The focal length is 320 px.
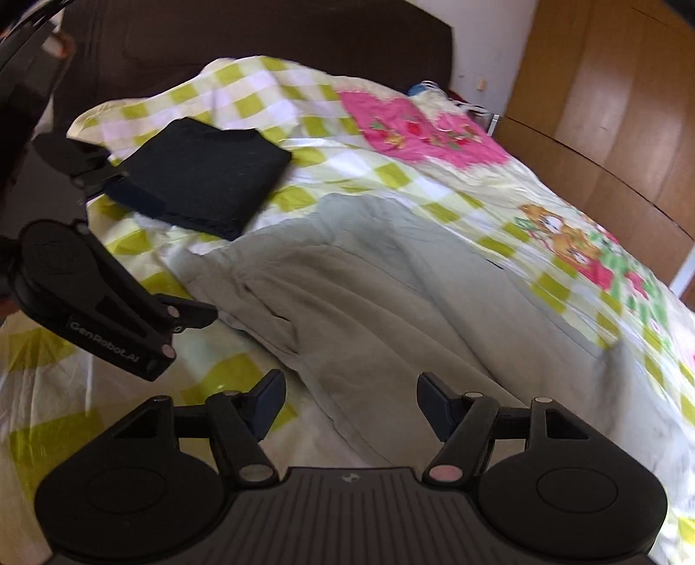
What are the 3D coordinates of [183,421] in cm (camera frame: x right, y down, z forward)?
(-4.6, 3.3, 7.7)

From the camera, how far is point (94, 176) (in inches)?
5.23

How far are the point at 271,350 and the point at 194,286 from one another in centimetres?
8.8

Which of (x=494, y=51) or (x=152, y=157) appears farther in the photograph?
(x=494, y=51)

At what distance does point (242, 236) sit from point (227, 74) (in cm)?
52.7

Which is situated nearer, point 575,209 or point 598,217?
point 575,209

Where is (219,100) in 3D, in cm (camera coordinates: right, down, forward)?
(-27.5, -42.2, 54.5)

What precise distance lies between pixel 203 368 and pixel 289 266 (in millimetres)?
131

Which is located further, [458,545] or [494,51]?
[494,51]

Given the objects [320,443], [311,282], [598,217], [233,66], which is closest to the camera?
[320,443]

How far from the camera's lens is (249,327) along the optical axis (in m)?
0.207

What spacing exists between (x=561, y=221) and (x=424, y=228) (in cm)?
55.4

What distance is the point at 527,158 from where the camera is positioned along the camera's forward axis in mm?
1910

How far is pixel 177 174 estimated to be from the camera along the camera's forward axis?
0.343 m

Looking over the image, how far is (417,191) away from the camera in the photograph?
21.48 inches

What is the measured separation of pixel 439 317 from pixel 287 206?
0.243m

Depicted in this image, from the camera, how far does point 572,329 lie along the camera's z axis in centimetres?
31.8

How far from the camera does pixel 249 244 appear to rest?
0.296 metres

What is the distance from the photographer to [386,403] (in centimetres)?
20.1

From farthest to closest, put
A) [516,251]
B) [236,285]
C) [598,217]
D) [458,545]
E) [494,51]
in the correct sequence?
[598,217] → [494,51] → [516,251] → [236,285] → [458,545]

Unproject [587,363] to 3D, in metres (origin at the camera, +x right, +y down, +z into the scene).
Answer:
(0.264, 0.068, 0.285)

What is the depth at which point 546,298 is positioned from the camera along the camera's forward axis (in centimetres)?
34.9

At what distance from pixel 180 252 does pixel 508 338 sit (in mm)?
315
